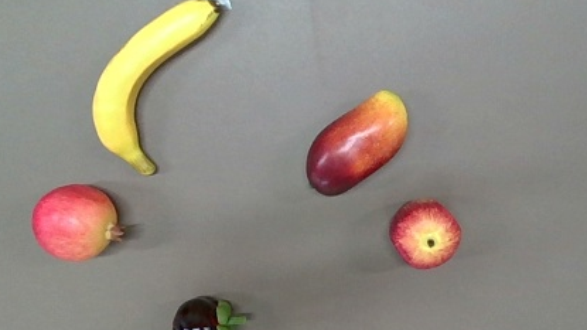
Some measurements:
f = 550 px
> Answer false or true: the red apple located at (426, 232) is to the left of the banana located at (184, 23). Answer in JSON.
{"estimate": "false"}
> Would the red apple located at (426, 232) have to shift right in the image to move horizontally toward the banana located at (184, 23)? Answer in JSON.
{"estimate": "no"}
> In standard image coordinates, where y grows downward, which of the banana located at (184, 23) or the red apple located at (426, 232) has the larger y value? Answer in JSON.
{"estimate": "the red apple"}
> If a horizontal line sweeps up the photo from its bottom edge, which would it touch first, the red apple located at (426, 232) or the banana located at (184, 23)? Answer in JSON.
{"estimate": "the red apple"}
